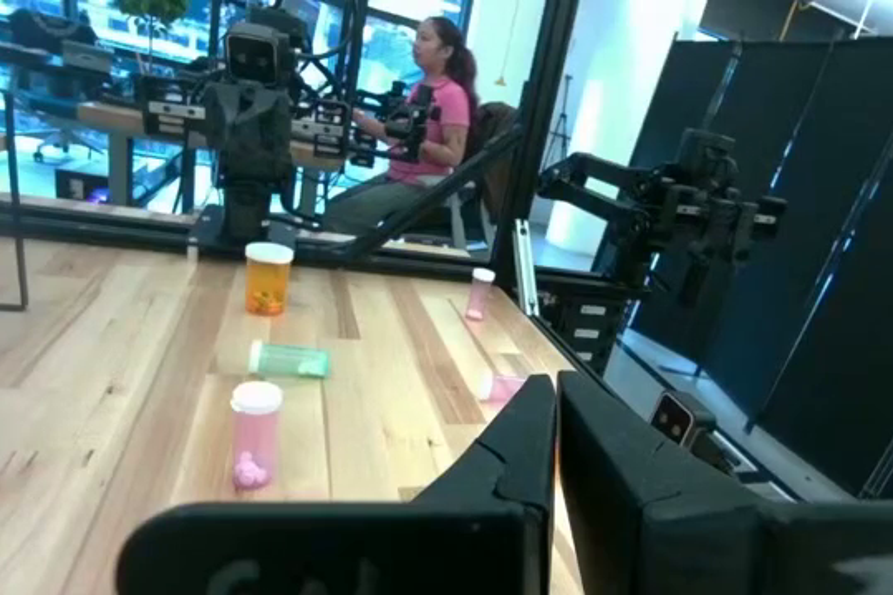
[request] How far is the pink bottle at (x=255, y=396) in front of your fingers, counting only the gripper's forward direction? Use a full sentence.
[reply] Only counting the approach direction, the pink bottle at (x=255, y=396) is forward of the fingertip plane by 18.0 cm.
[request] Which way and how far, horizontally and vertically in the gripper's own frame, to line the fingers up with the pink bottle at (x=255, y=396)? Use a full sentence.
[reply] To center the pink bottle at (x=255, y=396) on the tool axis, the gripper moves 15.6 cm to the left and 10.4 cm down.
